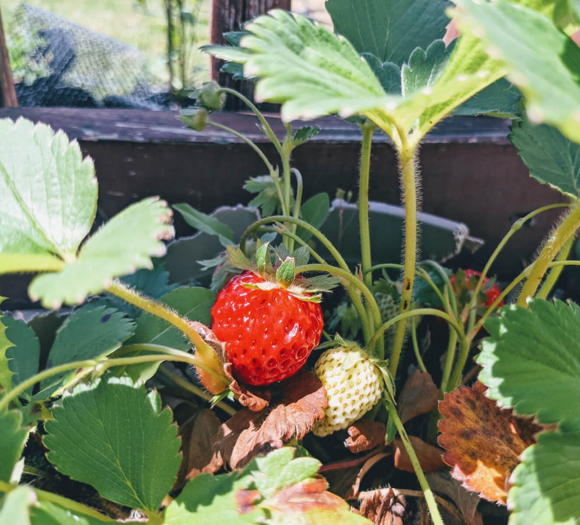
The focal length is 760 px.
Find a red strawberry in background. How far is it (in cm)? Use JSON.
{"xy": [267, 323], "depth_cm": 22.3}
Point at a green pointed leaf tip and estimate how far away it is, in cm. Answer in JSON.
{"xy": [308, 67], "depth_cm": 18.5}
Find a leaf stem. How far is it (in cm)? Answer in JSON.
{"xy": [409, 244], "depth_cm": 22.4}
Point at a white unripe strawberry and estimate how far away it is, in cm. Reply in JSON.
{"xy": [347, 386], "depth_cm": 22.6}
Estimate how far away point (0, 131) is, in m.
0.210
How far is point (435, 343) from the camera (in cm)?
30.6
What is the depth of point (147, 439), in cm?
21.4
